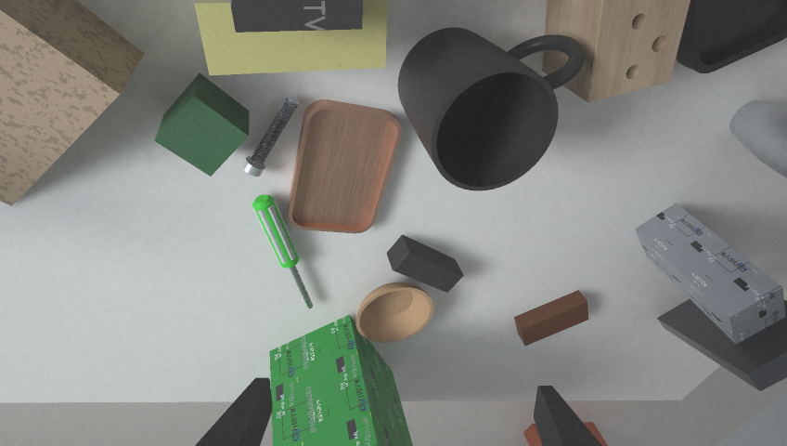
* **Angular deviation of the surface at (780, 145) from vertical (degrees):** 3°
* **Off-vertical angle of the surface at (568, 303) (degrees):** 1°
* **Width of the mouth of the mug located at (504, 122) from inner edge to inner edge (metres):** 0.08 m
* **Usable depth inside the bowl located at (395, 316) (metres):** 0.02 m
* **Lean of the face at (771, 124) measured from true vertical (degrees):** 7°
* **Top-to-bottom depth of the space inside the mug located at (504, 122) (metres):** 0.08 m
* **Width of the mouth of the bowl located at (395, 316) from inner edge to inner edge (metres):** 0.07 m
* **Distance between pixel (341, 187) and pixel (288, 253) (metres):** 0.07 m
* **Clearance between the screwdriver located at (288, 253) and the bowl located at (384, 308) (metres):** 0.04 m
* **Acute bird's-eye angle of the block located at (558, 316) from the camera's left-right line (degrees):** 19°
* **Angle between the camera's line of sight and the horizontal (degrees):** 50°
